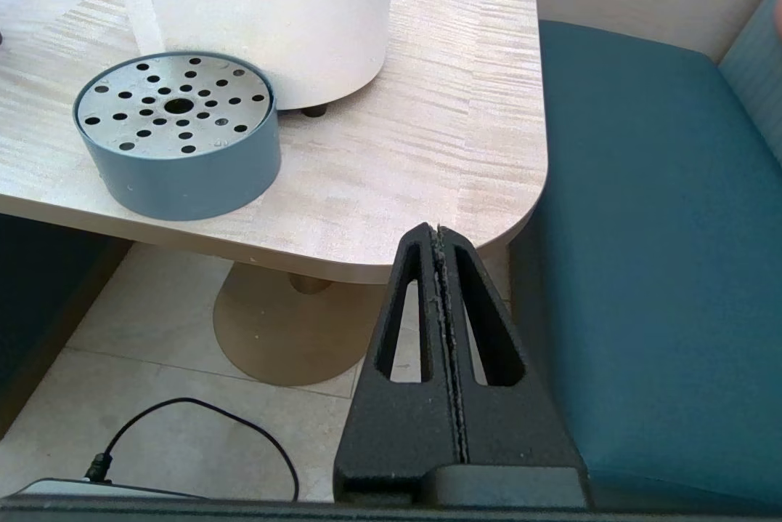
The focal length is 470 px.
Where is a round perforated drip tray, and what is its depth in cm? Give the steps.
Location: (177, 137)
Endpoints: (85, 145), (278, 126)
Apparent size = sqrt((278 - 85)**2 + (145 - 126)**2) = 194 px
Real size ~ 11.3 cm
Depth = focal length * real size / apparent size = 470 * 11.3 / 194 = 27.4 cm
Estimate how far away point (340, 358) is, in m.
1.019
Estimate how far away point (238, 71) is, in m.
0.327
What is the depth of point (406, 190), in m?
0.340
